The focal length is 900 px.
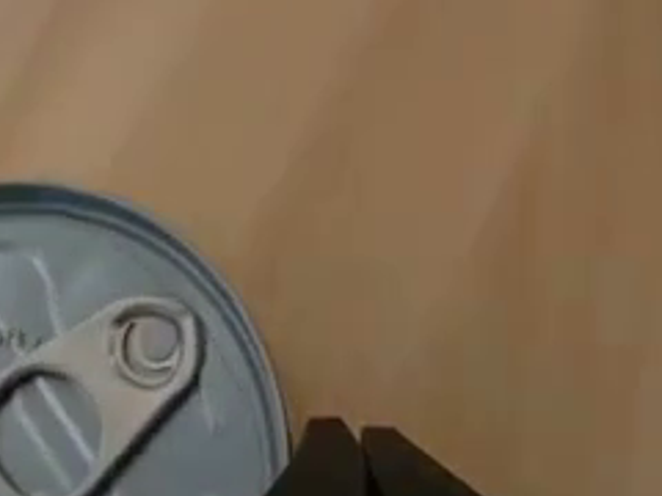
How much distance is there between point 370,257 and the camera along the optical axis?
145 millimetres

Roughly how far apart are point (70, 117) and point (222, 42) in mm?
32

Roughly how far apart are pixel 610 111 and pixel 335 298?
0.06 meters

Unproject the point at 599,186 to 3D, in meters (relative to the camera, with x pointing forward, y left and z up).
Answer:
(0.144, -0.042, 0.010)

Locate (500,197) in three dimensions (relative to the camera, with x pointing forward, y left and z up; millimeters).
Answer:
(146, -27, 8)

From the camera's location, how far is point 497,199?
14.6 centimetres

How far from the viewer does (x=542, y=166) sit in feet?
0.48

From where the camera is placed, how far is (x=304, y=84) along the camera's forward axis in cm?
16.2

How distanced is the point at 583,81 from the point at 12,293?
9.8cm

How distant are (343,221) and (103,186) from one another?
0.04m

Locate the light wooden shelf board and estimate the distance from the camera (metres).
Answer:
[508,92], 0.155 metres

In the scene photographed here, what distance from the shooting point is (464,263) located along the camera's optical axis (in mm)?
142

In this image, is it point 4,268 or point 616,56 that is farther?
point 616,56

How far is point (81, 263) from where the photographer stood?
0.422ft

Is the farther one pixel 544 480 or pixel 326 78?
pixel 326 78

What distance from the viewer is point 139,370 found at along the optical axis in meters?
0.12

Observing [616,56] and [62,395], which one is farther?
[616,56]

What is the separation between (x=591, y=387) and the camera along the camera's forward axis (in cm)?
13.0
